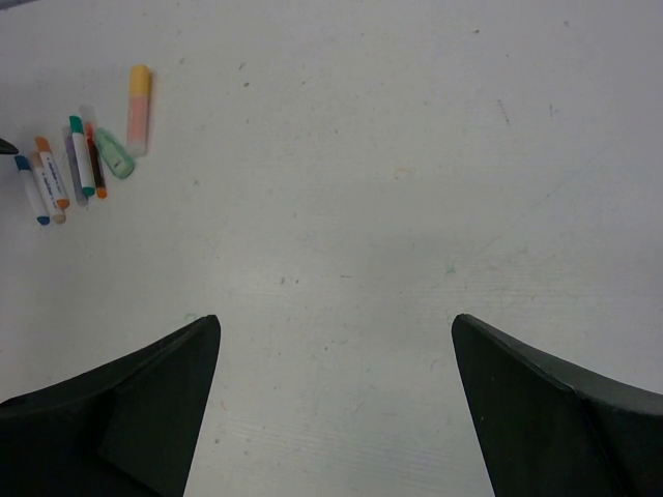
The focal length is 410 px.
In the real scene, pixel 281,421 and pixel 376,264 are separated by 0.16 m, point to point.
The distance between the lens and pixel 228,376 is 0.39 m.
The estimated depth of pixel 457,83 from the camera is 0.38 m.
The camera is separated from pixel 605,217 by 0.32 m.
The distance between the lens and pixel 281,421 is 0.36 m.
